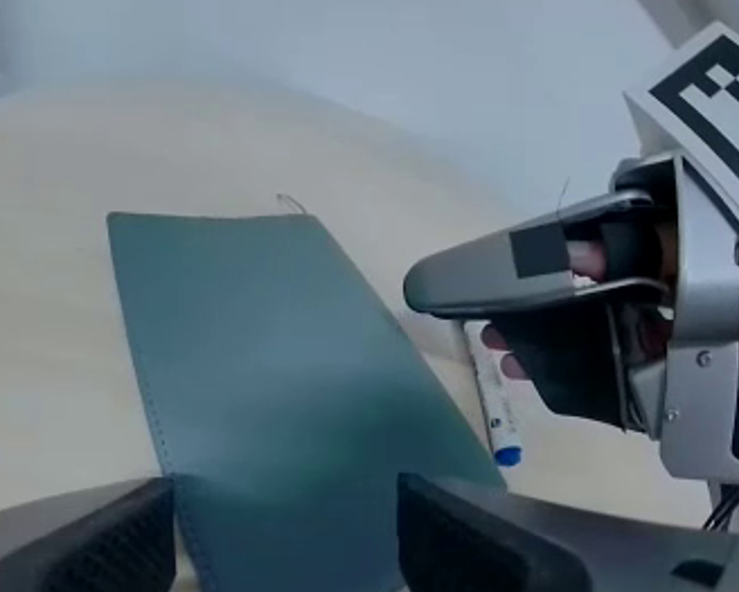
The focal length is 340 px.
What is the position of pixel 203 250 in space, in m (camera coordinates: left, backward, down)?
(0.107, -0.204, -0.031)

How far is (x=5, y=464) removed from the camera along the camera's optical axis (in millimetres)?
77

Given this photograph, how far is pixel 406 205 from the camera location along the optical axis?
1.386 ft

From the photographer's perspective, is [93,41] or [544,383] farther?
[93,41]

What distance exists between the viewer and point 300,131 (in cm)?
45.2

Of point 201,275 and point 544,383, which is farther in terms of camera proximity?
point 201,275

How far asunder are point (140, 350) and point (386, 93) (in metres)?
0.726

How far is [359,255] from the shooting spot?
11.46 inches

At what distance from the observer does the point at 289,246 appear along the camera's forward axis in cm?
24.8

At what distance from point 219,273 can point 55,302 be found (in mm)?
98

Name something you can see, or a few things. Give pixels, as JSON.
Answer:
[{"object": "pen", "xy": [494, 401]}]

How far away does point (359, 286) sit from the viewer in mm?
255

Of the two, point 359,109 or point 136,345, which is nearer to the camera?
point 136,345

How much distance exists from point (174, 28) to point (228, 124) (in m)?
0.384

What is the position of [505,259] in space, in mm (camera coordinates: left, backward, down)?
(-56, -141, -15)

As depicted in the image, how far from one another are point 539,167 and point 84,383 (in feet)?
3.360

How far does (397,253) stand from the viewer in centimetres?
32.9

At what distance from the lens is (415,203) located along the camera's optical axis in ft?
1.450
